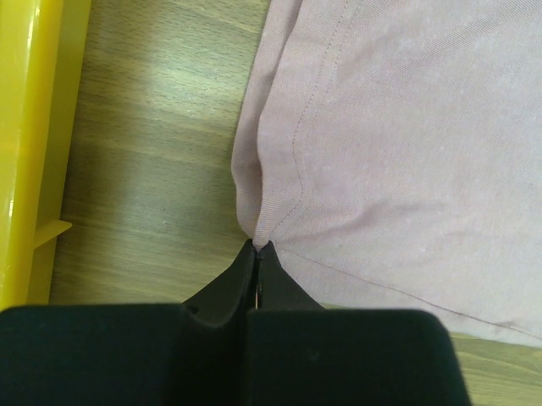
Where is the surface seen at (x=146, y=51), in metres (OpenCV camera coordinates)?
(-0.059, -0.072, 0.152)

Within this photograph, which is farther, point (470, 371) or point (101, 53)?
point (470, 371)

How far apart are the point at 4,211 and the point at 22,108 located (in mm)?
32

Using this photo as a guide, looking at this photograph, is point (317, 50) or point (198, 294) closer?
point (198, 294)

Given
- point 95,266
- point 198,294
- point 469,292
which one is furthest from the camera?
point 469,292

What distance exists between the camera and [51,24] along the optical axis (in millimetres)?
95

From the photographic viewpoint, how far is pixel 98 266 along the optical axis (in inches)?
6.88

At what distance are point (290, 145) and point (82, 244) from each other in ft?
0.39

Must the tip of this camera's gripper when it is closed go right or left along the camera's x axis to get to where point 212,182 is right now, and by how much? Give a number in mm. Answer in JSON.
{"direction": "left", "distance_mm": 25}

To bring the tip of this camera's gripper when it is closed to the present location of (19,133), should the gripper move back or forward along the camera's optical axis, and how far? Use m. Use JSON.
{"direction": "back", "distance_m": 0.052}

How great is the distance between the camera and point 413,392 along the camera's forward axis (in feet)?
0.10

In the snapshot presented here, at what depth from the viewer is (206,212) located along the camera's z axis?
174 mm

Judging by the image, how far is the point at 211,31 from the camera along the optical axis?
15.3cm

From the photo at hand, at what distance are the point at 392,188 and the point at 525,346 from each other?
0.15 meters

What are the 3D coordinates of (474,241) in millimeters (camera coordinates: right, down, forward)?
(120, 21, 196)

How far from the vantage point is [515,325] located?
8.41 inches

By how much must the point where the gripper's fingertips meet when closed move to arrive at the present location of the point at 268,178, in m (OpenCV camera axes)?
(0.004, -0.033, 0.015)

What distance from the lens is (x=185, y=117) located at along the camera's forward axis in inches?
6.34

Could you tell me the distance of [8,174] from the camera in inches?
3.91

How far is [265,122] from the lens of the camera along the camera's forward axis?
0.532 feet

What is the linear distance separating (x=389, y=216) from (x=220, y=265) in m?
0.10

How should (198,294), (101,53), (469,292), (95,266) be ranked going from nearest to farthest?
(198,294)
(101,53)
(95,266)
(469,292)

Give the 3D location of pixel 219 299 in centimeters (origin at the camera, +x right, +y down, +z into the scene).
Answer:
(-1.3, 2.3, 8.4)

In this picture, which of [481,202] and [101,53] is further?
[481,202]

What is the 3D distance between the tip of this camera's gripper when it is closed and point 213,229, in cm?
3.8

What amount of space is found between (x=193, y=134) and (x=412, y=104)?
0.11 m

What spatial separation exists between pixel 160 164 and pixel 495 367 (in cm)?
25.3
